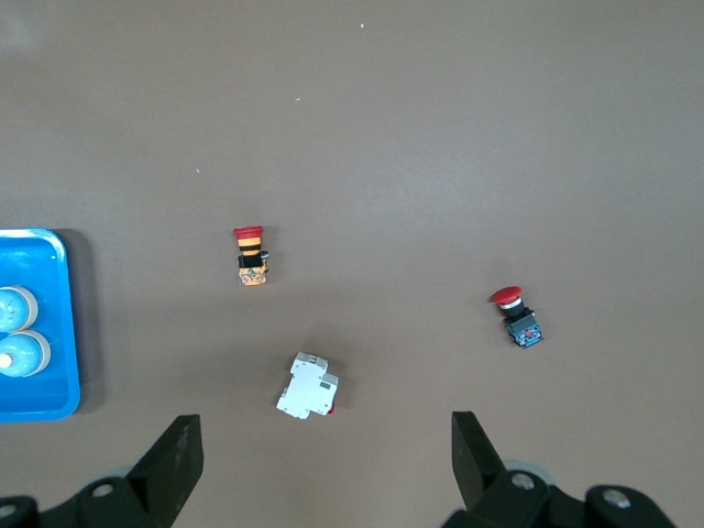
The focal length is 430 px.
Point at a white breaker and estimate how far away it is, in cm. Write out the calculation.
Location: (307, 388)
Edge pixels: (300, 418), (323, 358)
Size in the image = sqrt((323 - 300)**2 + (418 - 358)**2) = 64 px
Physical size ~ 8.4 cm
Depth = focal length * physical size / size in the image = 430 * 8.4 / 64 = 56.4 cm
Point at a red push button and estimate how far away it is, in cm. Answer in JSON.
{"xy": [516, 316], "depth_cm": 56.1}
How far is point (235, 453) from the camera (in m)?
0.611
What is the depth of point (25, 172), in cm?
58.3
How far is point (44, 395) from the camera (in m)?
0.605
